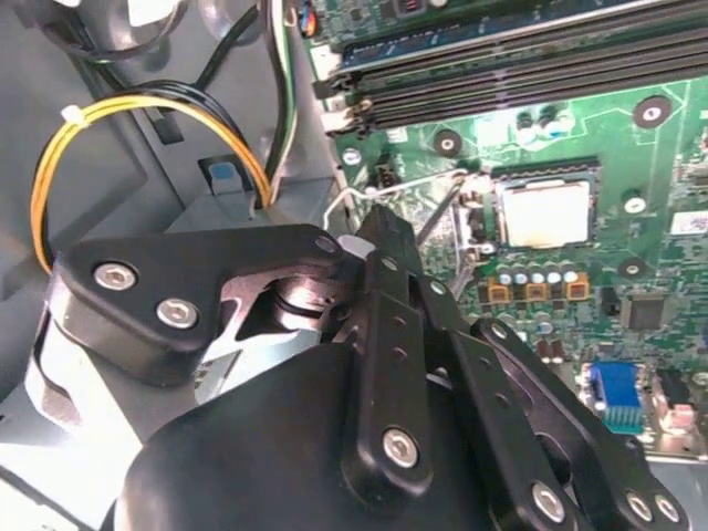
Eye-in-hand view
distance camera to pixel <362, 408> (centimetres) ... 6.9
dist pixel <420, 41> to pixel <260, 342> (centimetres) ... 10.9
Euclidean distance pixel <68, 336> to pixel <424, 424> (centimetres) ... 6.0
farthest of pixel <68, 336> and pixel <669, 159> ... pixel <669, 159>
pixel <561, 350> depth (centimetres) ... 23.9
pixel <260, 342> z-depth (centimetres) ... 10.9
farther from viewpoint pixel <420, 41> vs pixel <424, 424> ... pixel <420, 41>
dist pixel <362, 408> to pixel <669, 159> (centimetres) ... 17.0
